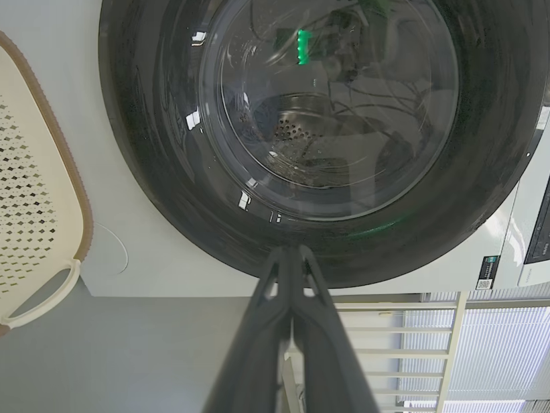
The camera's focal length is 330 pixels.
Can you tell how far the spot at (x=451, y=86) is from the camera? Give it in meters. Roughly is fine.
It's 0.33 m away.
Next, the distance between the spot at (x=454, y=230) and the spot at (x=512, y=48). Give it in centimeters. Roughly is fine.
roughly 20 cm
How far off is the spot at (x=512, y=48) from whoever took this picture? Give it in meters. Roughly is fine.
Somewhere near 0.28 m.
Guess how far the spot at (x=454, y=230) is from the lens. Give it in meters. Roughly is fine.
0.37 m.
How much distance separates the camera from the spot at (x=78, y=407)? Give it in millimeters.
Roughly 566 mm.
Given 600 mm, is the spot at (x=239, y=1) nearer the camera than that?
Yes.
